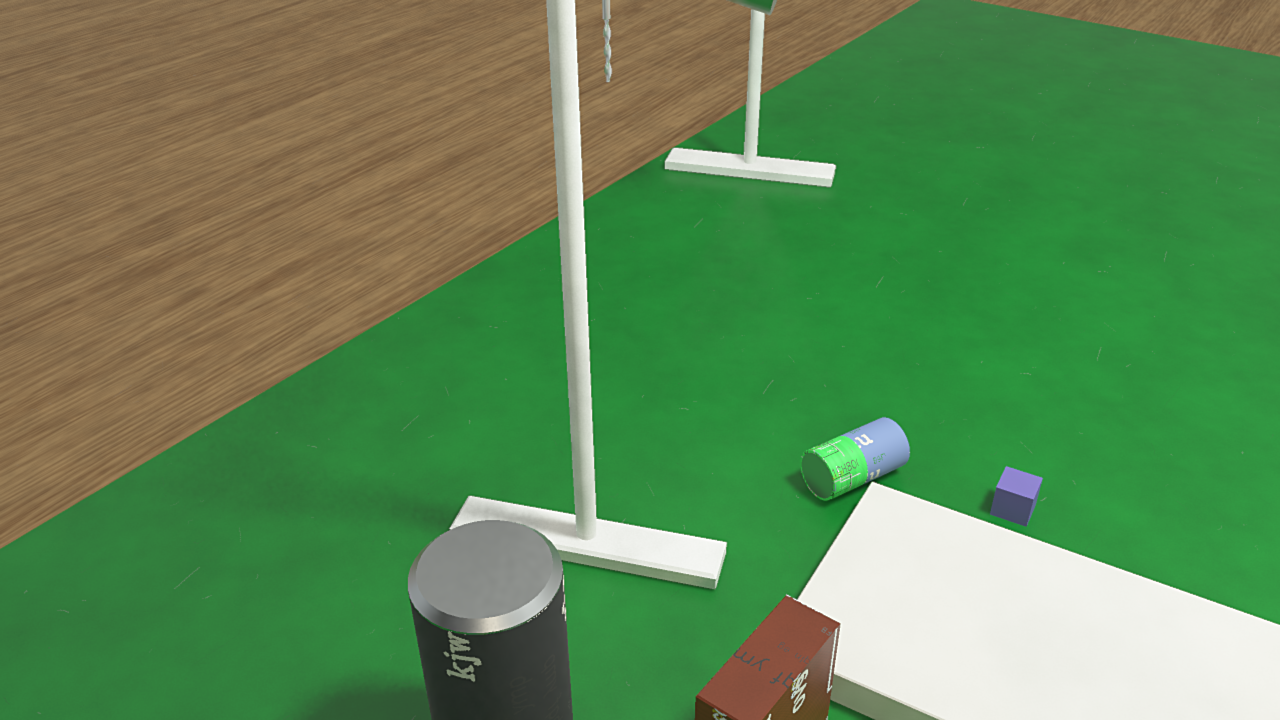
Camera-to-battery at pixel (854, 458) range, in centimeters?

About 67.1 cm.

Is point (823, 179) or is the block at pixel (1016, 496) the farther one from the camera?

Point (823, 179).

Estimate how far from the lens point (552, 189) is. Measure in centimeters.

About 241.9 cm.

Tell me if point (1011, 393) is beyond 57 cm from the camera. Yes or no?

Yes.

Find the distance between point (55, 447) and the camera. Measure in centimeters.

About 170.3 cm.

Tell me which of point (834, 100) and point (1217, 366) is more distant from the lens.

Point (834, 100).

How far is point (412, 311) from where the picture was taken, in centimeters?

About 86.7 cm.

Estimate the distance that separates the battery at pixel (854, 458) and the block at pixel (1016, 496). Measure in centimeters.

About 9.7 cm.

